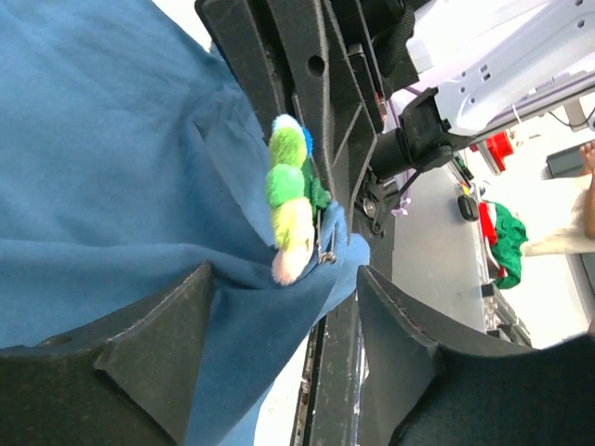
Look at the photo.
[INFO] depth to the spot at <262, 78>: 17 centimeters.
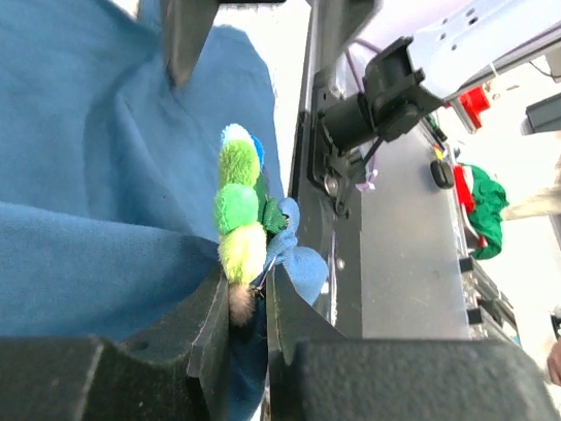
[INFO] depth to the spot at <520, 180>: 136 centimeters.
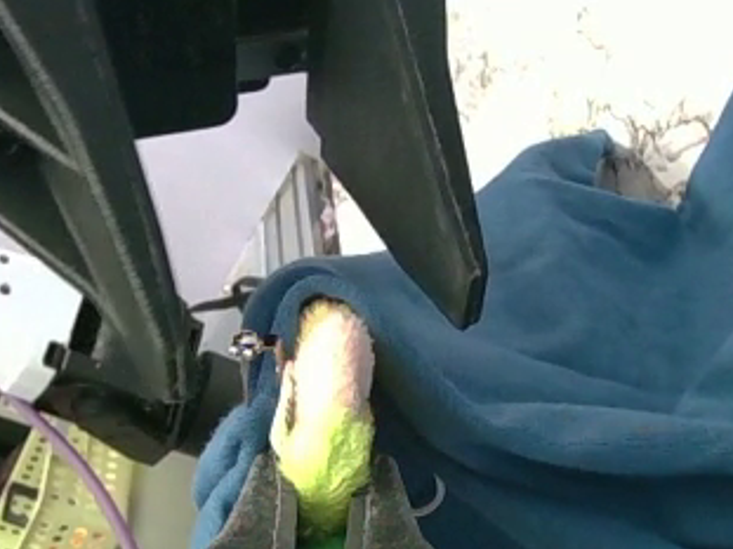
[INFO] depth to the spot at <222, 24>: 19 centimeters.
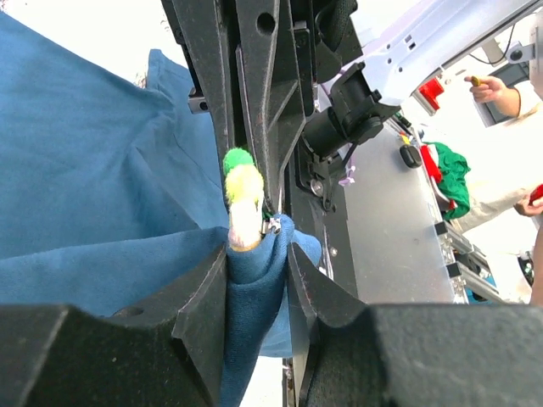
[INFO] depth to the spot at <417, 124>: 116 centimeters.
